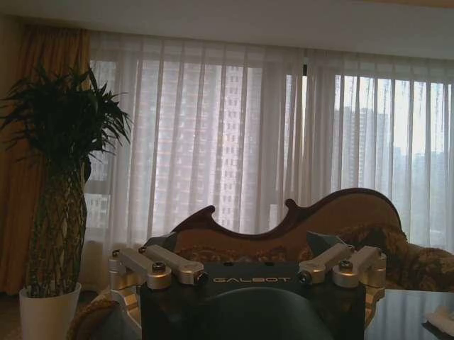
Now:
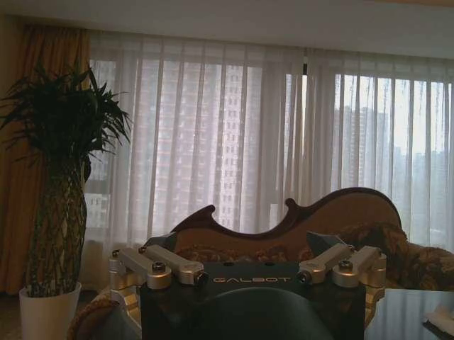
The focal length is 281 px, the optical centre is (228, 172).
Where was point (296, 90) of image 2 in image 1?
[296, 90]
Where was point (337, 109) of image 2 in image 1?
[337, 109]
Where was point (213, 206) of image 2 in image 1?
[213, 206]
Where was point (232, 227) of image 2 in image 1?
[232, 227]
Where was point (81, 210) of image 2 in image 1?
[81, 210]
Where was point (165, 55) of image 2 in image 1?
[165, 56]
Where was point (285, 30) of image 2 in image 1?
[285, 31]
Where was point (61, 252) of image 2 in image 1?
[61, 252]
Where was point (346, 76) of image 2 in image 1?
[346, 77]
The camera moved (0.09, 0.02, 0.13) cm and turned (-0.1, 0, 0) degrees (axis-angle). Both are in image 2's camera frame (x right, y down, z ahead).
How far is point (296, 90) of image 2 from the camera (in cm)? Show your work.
In image 1: (296, 90)
Lens distortion: small
With the camera's turn undone = (296, 90) rotated by (0.1, 0, 0) degrees = (296, 89)
Shift in y = 89 - 90 = -1 px, too small to triangulate
Depth by eye ~ 263.4 cm
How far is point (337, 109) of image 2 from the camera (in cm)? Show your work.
In image 1: (337, 109)
Lens distortion: small
With the camera's turn undone = (337, 109) rotated by (0.1, 0, 0) degrees = (337, 108)
Shift in y = 108 - 109 = -1 px, too small to triangulate
Depth by eye ~ 266.7 cm
